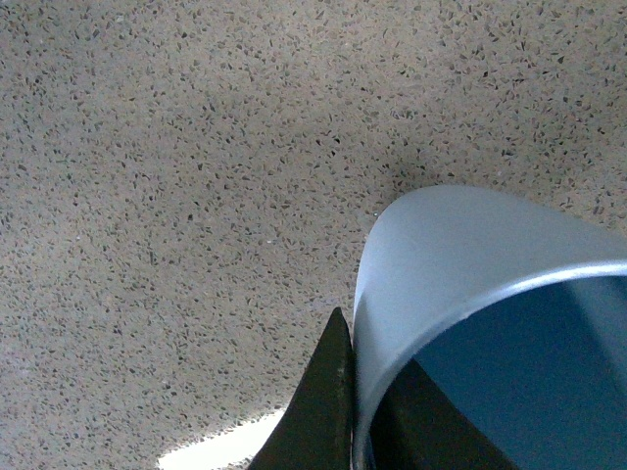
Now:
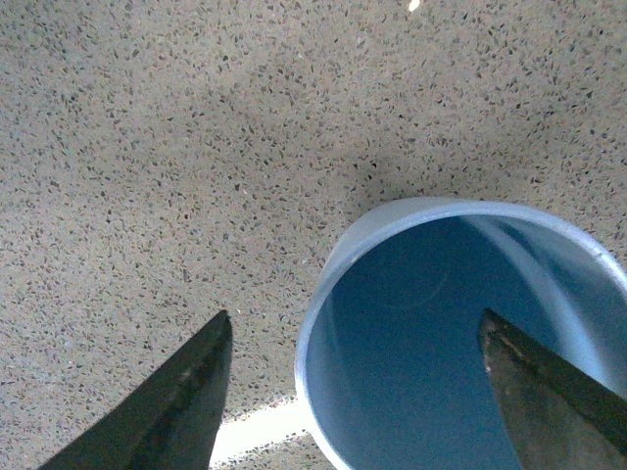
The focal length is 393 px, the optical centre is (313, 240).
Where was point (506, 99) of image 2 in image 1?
[473, 67]
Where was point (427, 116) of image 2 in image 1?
[390, 87]
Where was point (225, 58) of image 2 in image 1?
[185, 36]
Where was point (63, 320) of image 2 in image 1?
[35, 305]
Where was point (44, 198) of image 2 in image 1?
[13, 182]
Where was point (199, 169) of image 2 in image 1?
[162, 150]
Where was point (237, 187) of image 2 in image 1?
[200, 167]
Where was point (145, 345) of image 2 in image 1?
[115, 329]
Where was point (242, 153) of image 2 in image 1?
[204, 132]
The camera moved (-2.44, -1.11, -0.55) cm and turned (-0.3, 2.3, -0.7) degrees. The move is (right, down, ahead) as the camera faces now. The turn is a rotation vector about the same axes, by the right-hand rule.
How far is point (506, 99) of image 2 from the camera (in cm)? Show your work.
In image 1: (473, 67)
Lens distortion: small
Corrected for the turn = (473, 67) rotated by (0.3, -2.3, 0.7) degrees = (457, 69)
Disparity in x = 457 − 506 = -49 px
Pixels from centre = 457 − 313 = 144 px
Depth = (focal length × move right − pixels from centre × move ahead) ÷ disparity = (393 × (-2.44) − 144 × (-0.55)) ÷ (-49) = (-958.92 − (-79.2)) ÷ (-49) = -879.72 ÷ (-49) = 18.0 cm
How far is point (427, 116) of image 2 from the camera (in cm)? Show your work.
In image 1: (390, 87)
Lens distortion: small
Corrected for the turn = (390, 87) rotated by (0.3, -2.3, 0.7) degrees = (376, 87)
Disparity in x = 376 − 427 = -51 px
Pixels from centre = 376 − 313 = 63 px
Depth = (focal length × move right − pixels from centre × move ahead) ÷ disparity = (393 × (-2.44) − 63 × (-0.55)) ÷ (-51) = (-958.92 − (-34.65)) ÷ (-51) = -924.27 ÷ (-51) = 18.1 cm
